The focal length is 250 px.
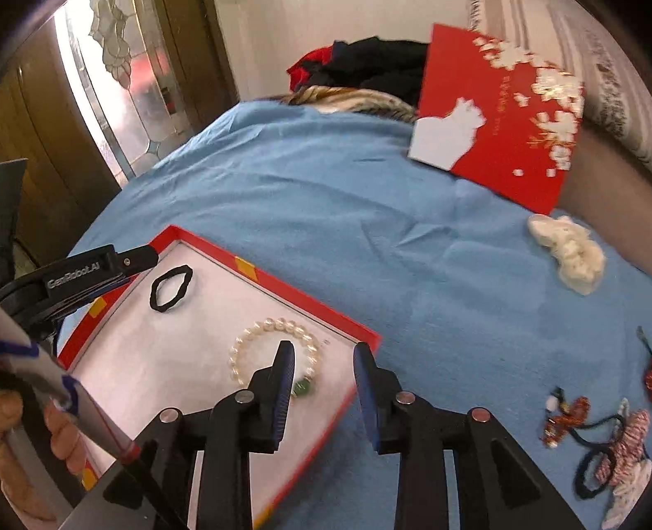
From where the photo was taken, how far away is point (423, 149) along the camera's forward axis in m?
0.322

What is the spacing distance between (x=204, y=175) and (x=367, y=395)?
0.416 m

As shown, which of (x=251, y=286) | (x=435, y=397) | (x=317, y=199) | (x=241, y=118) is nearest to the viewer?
(x=435, y=397)

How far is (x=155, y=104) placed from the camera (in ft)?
1.951

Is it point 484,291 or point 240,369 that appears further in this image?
point 484,291

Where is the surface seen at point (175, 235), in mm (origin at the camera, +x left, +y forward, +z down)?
(178, 263, -37)

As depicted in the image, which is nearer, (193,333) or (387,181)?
(193,333)

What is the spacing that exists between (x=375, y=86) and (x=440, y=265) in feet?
1.367

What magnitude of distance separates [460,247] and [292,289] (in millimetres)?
173

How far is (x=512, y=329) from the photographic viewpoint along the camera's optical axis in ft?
0.553

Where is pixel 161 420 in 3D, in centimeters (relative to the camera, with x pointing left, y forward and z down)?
(5.3, 5.7, 4.8)

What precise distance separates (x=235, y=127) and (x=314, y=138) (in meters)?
0.192

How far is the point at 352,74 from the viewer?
0.470 m

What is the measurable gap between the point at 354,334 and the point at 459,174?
0.930ft

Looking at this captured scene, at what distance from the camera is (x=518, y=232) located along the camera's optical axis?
240 millimetres

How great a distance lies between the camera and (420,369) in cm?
16.5

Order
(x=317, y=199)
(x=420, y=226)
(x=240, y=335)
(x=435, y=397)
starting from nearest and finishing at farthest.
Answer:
(x=435, y=397), (x=240, y=335), (x=420, y=226), (x=317, y=199)

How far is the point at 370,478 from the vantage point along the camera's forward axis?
0.393 feet

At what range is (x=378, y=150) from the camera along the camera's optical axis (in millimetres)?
354

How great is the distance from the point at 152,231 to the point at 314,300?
271mm

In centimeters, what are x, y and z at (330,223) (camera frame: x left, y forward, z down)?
(-0.5, 26.1, -4.3)

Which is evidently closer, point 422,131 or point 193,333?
point 193,333

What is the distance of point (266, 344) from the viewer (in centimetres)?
18.1
